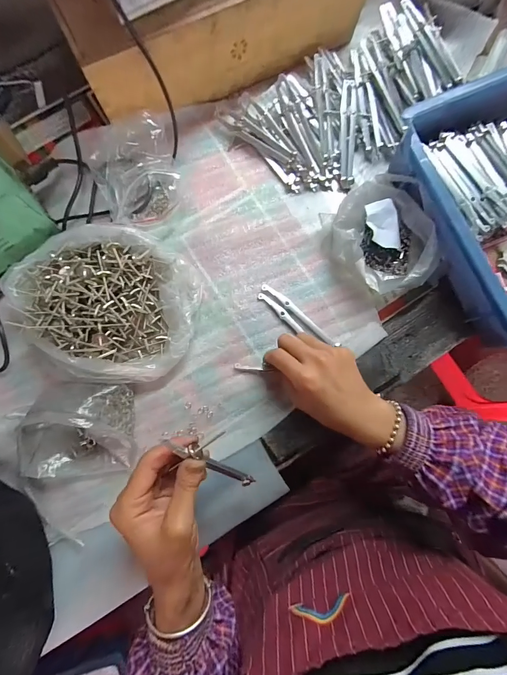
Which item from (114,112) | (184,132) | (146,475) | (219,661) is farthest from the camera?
(184,132)

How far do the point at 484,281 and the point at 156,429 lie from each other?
0.379m

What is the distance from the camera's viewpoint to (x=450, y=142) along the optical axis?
36.9cm

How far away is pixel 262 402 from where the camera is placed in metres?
0.372

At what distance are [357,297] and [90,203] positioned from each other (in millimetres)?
341

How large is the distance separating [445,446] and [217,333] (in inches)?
10.28

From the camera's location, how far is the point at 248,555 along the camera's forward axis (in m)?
0.421

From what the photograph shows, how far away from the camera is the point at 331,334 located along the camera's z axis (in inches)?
15.34

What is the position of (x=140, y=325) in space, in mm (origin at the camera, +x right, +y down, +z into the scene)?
(-130, -14, 366)

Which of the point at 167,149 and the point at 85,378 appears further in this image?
the point at 167,149

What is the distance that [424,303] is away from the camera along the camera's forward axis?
39.7cm

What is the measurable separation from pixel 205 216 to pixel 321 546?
42.2 cm

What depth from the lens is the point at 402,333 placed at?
392 mm

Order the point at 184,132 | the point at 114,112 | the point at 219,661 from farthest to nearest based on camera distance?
the point at 184,132 → the point at 114,112 → the point at 219,661

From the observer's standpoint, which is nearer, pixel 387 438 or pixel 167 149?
pixel 387 438

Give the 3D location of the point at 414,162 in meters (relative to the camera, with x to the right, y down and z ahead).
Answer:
(0.171, -0.185, 0.338)

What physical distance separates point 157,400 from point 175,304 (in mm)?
112

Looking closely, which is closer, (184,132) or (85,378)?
(85,378)

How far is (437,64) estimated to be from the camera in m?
0.403

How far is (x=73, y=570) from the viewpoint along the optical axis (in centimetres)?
33.7

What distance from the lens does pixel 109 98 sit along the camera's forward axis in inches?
13.60

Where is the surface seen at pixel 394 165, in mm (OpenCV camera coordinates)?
(172, -209, 388)
